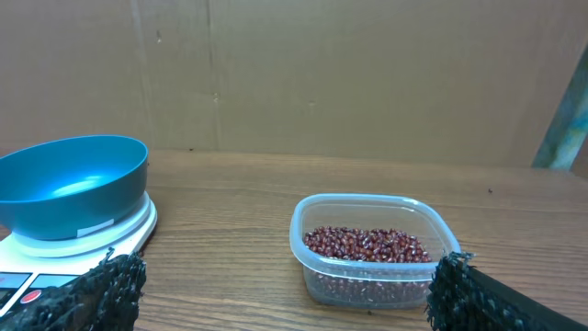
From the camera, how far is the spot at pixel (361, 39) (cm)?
52.6 centimetres
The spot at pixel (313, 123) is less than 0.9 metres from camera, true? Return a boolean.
true
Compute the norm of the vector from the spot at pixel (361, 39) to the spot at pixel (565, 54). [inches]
13.9 inches
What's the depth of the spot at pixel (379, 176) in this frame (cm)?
55.5 centimetres
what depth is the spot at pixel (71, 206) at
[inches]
11.4 inches
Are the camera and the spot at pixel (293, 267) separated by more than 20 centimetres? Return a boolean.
true
